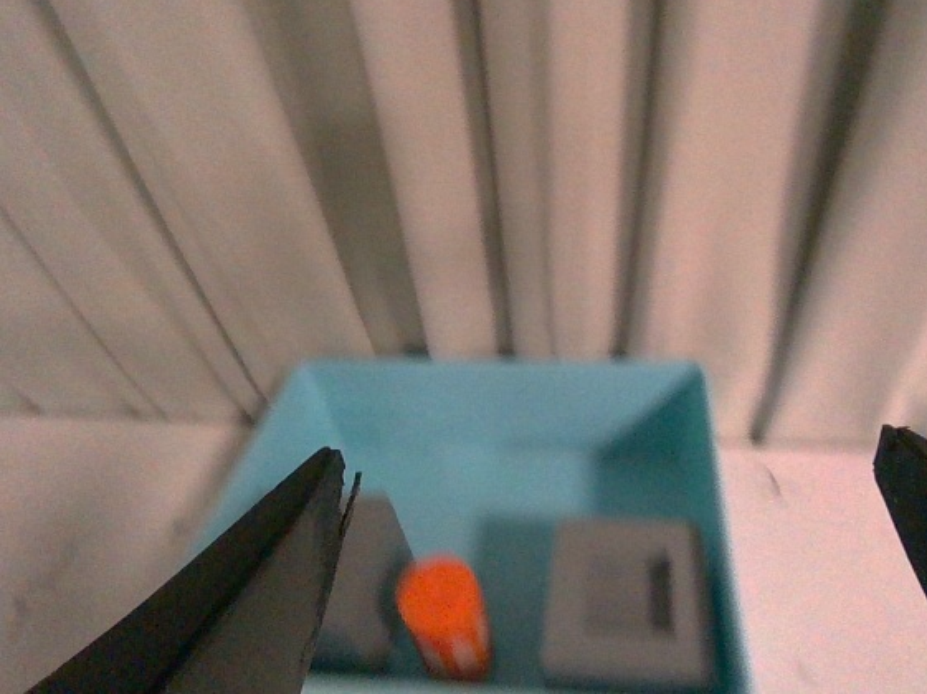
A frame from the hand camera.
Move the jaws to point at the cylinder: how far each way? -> Left: 2.1in, then down: 9.7in.
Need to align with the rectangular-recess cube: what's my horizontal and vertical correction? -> Right: 1.8in, then down: 9.7in.
